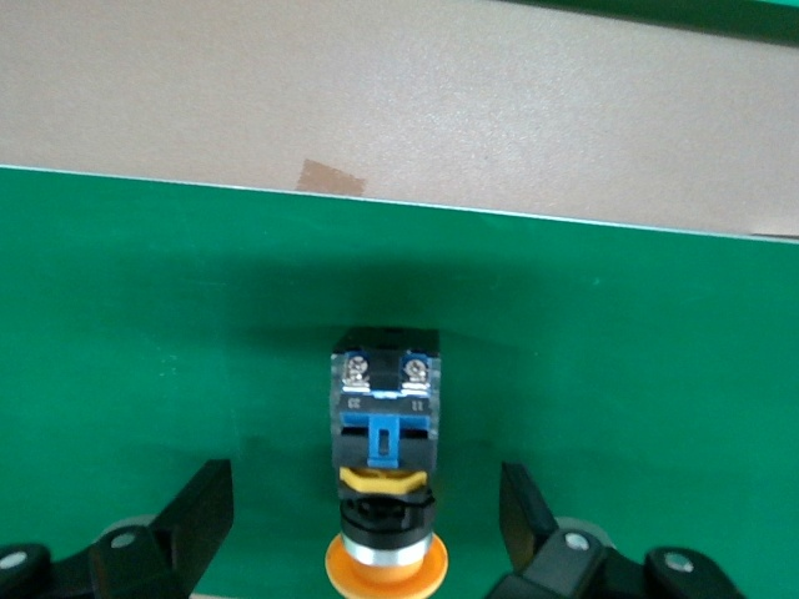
<question>From this vantage point, how far off is the yellow button at 383,479 (inches)? Leave out the unit.</question>
<answer>5</answer>
